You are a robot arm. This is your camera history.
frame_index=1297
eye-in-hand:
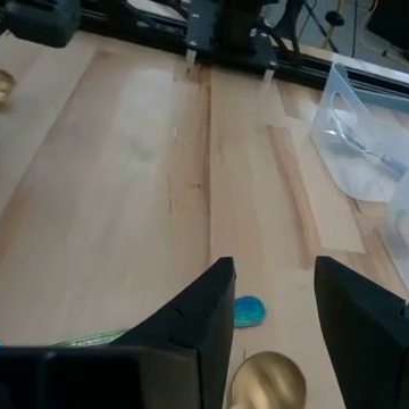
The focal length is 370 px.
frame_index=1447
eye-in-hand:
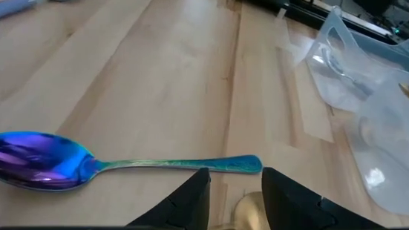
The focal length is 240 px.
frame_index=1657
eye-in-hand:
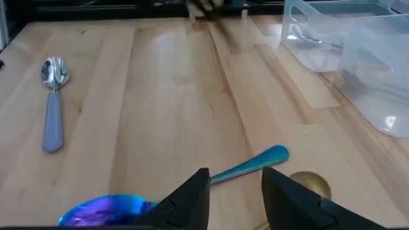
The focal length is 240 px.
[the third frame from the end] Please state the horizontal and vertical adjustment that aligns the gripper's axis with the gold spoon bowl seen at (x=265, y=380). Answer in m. Left 0.000m; down 0.099m.
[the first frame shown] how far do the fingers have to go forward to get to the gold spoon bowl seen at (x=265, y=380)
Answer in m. Approximately 0.054m.
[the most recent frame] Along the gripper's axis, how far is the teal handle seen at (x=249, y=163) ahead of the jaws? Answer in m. Approximately 0.116m.
